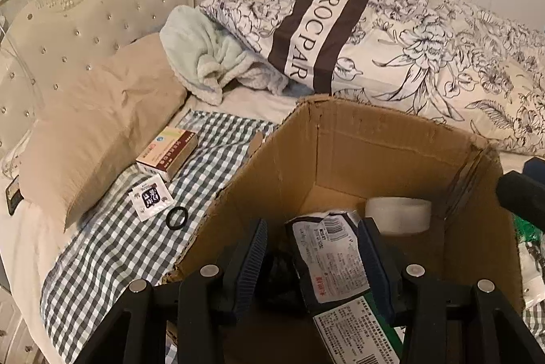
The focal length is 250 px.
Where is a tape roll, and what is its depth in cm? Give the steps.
Location: (397, 216)
Endpoints: (397, 235), (398, 197)
Size in the image = √((398 − 397)² + (235 − 197)²) = 38 px
Actual size ≈ 4.9 cm
Distance = focal length × actual size / size in the image = 250 × 4.9 / 38 = 32.2 cm
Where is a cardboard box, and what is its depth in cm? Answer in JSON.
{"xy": [166, 154], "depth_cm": 37.3}
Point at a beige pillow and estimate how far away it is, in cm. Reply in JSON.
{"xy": [110, 110], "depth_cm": 35.8}
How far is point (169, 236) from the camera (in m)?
0.30
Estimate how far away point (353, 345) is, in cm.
13.8
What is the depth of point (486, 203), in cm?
20.2
